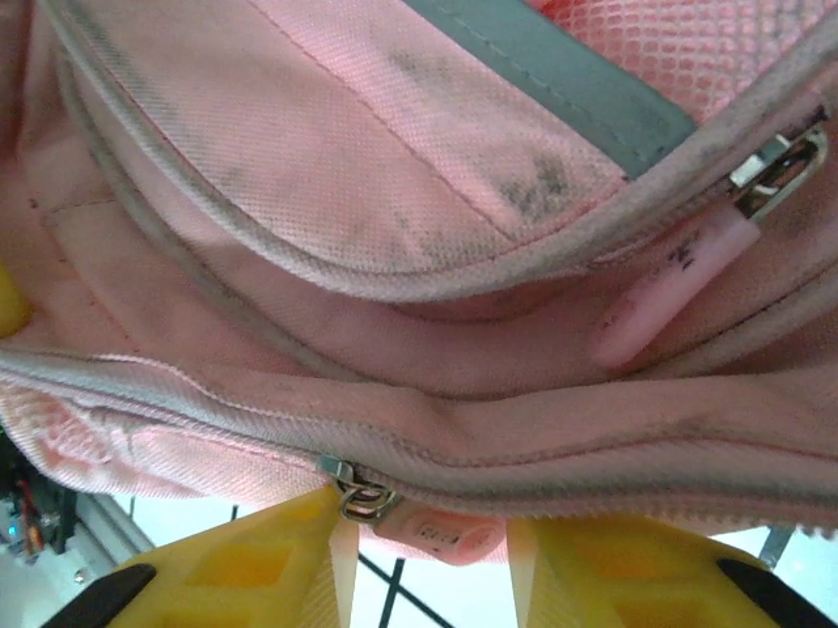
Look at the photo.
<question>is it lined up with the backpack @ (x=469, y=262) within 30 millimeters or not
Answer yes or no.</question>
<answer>no</answer>
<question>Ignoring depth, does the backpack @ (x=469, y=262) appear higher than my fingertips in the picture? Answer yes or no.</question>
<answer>yes</answer>
